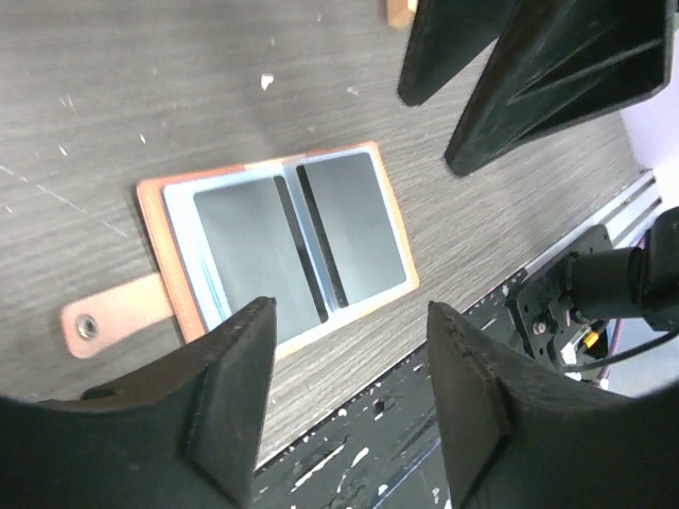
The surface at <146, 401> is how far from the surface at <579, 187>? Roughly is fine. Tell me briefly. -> Best guess: 51 centimetres.
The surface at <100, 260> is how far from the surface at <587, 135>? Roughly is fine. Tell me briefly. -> Best guess: 51 centimetres.
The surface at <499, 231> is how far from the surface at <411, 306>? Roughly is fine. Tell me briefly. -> Best guess: 12 centimetres.
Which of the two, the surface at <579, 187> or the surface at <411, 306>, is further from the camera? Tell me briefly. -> Farther: the surface at <579, 187>
